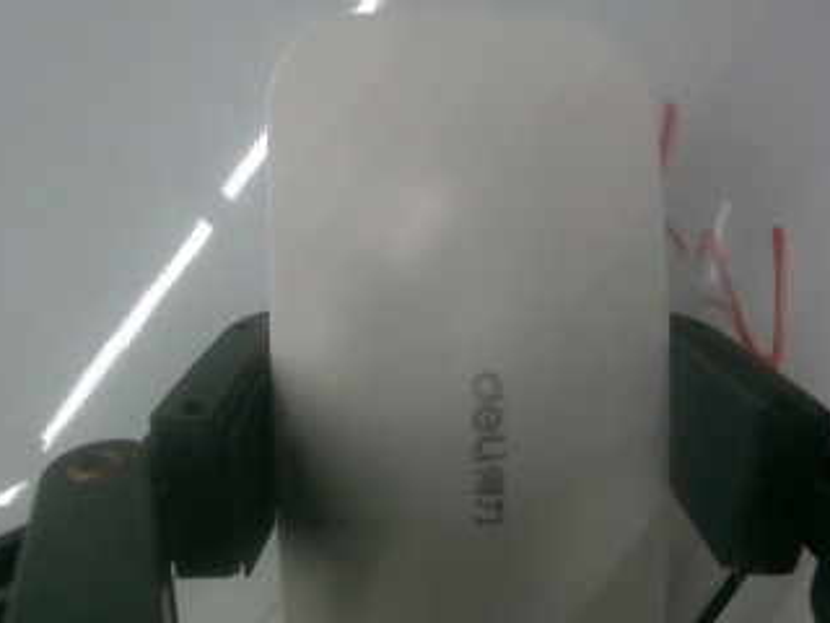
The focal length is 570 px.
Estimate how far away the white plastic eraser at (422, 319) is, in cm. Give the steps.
True size ~ 5.7 cm
Opposite edges: (271, 319), (667, 319)
Apparent size = 667 - 271 = 396 px
Depth = focal length * true size / apparent size = 570 * 5.7 / 396 = 8.2 cm
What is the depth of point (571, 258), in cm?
8.0
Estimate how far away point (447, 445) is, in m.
0.079
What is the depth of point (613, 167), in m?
0.081
